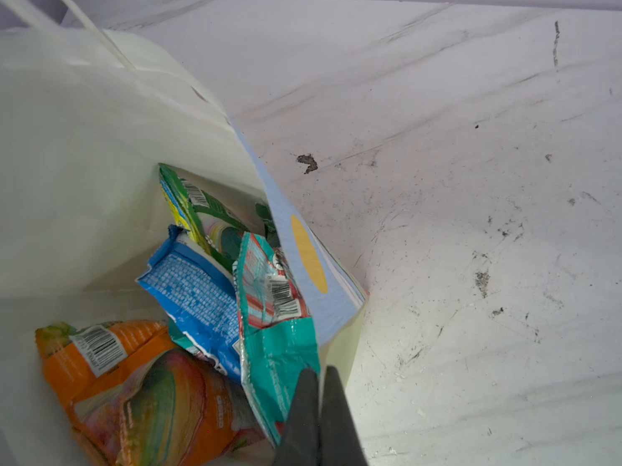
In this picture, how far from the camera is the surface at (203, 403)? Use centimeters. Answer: 17cm, roughly.
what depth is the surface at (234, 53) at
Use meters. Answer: The camera is 0.45m from the surface at (234, 53).
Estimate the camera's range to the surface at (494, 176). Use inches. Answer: Depth: 14in.
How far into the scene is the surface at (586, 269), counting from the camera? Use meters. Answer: Looks like 0.31m.
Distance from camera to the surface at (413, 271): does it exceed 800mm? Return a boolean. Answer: false
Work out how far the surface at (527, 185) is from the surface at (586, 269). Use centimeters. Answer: That's roughly 11cm.
